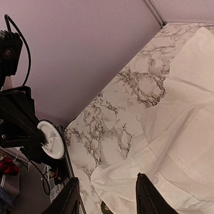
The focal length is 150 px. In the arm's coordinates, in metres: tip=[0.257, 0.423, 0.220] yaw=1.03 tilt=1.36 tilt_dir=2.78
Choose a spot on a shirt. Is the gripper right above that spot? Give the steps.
Shirt: pixel (197, 138)
Spot straight below the gripper: (181, 205)
Gap right in the image ~ 0.065 m
Gap up in the image ~ 0.089 m
Image right, in the arm's axes = (cos(yaw), sin(yaw)) = (cos(1.03), sin(1.03)) = (0.515, 0.857)
Image up, in the arm's axes = (-sin(yaw), cos(yaw)) = (-0.857, 0.515)
Move = gap right * image right + gap up * image up = 0.065 * (0.515, 0.857) + 0.089 * (-0.857, 0.515) = (-0.043, 0.102) m
Goal = tip + move = (0.257, 0.423) + (-0.043, 0.102) = (0.214, 0.525) m
Length of the move = sqrt((-0.043)**2 + 0.102**2) = 0.111 m
Lined up (within 0.02 m)? 0.111 >= 0.02, so no
